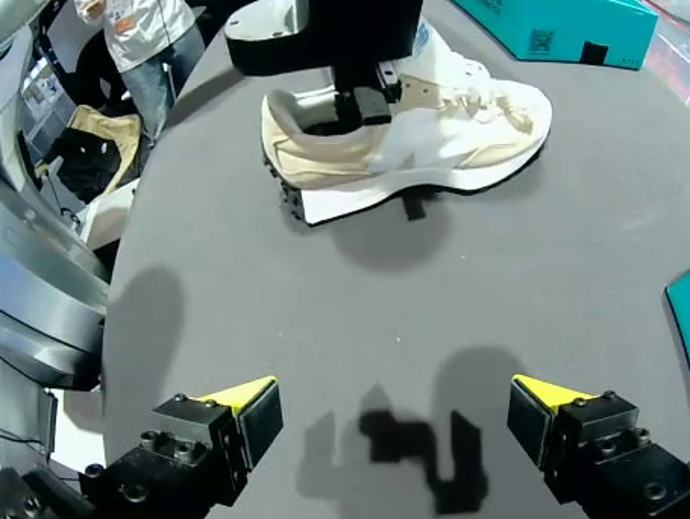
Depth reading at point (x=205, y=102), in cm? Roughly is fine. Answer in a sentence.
The range from the camera to point (x=205, y=102) is 49 centimetres.

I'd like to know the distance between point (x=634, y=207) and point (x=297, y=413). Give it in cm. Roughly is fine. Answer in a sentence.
The actual distance between point (x=634, y=207) and point (x=297, y=413) is close to 38 centimetres.

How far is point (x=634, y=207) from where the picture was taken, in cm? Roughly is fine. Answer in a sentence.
Along the camera's viewing axis, point (x=634, y=207) is 23 centimetres out.

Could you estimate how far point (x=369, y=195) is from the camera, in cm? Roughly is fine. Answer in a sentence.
The z-distance from the camera to point (x=369, y=195) is 28 centimetres.

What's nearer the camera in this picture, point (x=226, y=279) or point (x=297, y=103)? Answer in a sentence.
Comparing how far point (x=226, y=279) and point (x=297, y=103) are from the camera, the nearer is point (x=297, y=103).

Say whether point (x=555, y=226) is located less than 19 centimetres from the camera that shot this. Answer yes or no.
No

